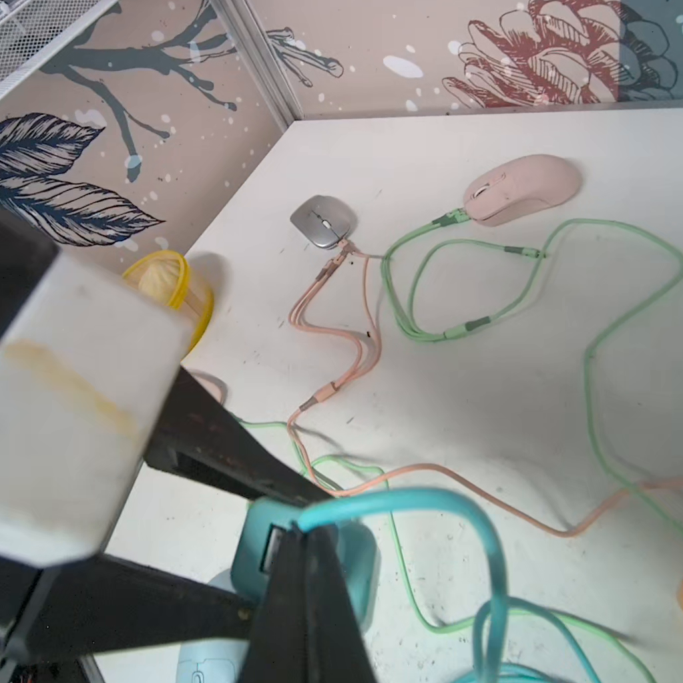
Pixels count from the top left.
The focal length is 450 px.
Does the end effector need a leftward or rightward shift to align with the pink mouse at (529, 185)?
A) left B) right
B
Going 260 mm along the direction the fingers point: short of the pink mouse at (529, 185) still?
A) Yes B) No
A
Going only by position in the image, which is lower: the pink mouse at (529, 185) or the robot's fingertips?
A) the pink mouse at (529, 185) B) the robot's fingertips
B
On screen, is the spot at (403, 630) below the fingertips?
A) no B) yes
B
